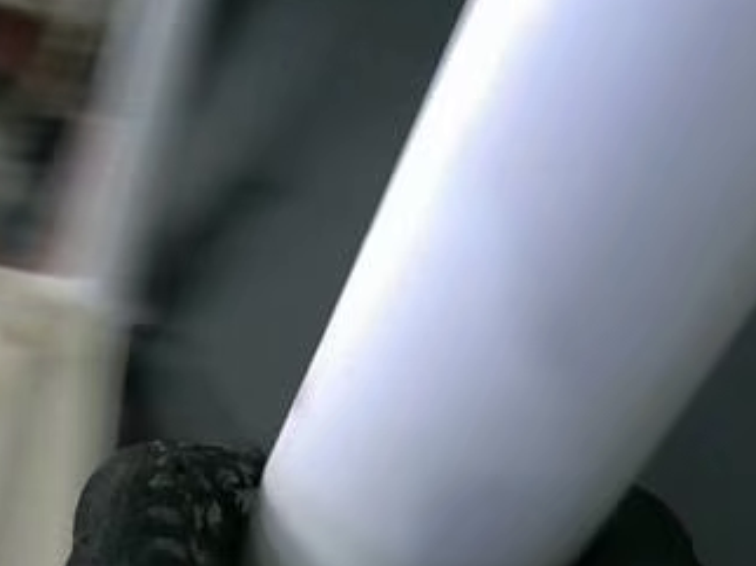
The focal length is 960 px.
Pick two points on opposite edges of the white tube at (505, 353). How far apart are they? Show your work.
Actual span ~ 2.5 cm
Edge pixels: (362, 252), (646, 453)
Span in pixels = sqrt((646 - 362)**2 + (453 - 252)**2) = 348 px
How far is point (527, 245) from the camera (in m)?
0.06
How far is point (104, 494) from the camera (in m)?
0.08
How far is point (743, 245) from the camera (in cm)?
6.0
